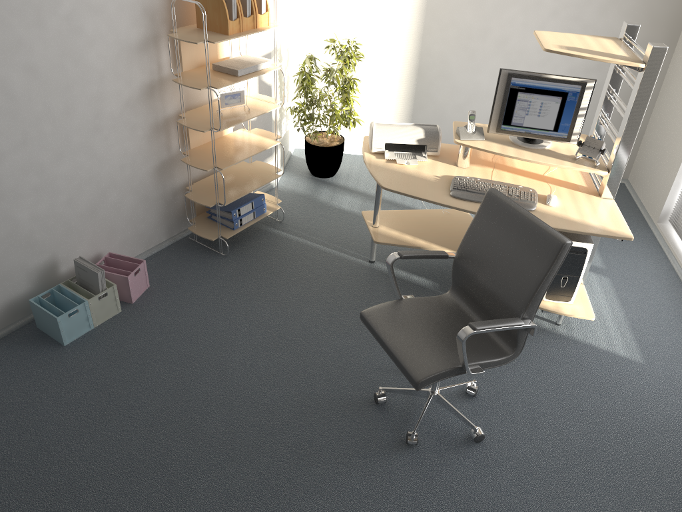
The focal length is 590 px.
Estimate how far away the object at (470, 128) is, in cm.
350.7
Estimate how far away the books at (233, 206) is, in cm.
406.4
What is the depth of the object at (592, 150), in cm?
329.6
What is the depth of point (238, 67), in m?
3.60
